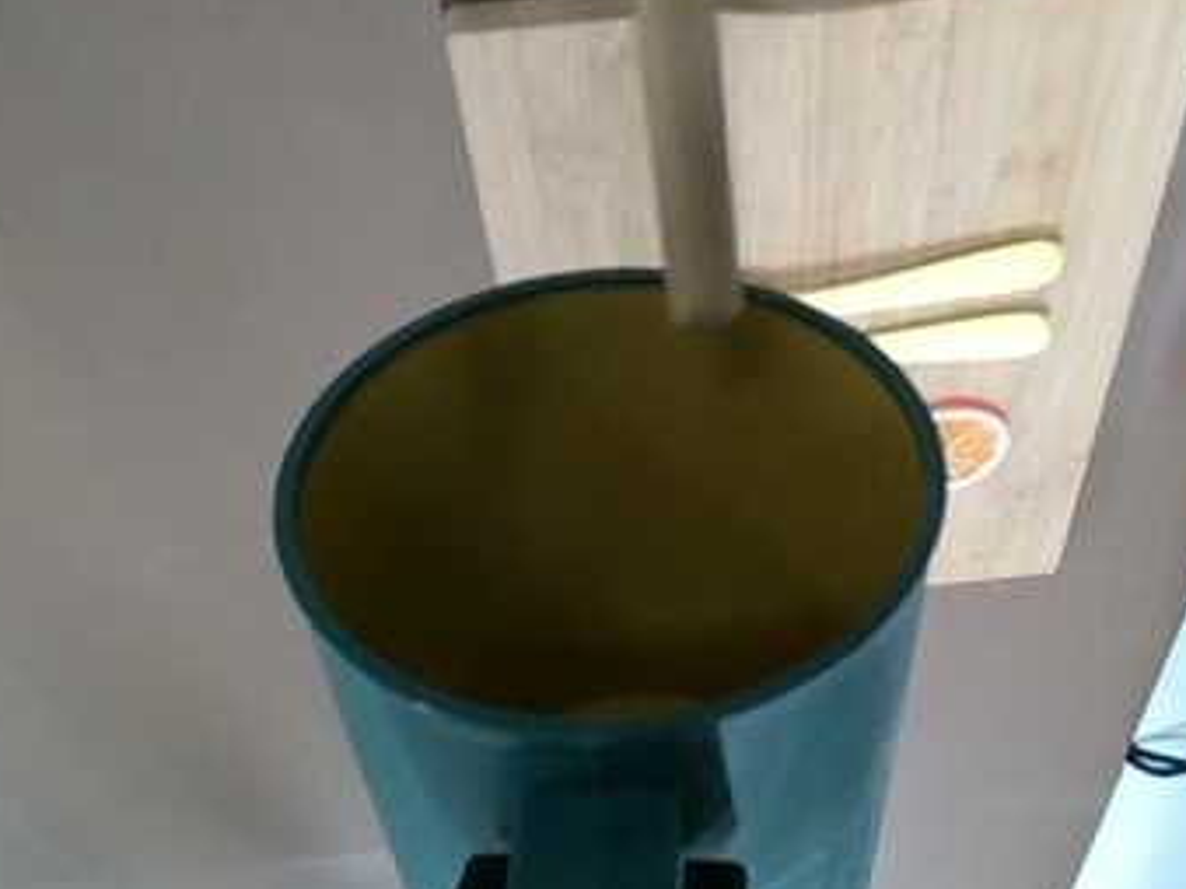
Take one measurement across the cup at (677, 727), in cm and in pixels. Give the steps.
True size ≈ 7.1 cm
Edge pixels: (390, 837), (910, 639)
Apparent size = sqrt((910 - 390)^2 + (837 - 639)^2) = 556 px
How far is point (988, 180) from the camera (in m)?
0.465
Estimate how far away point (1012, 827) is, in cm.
93.7
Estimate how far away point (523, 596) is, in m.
0.221
